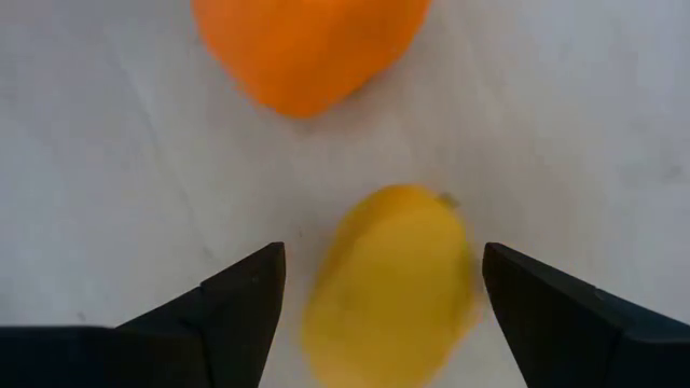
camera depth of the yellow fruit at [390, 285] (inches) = 4.2
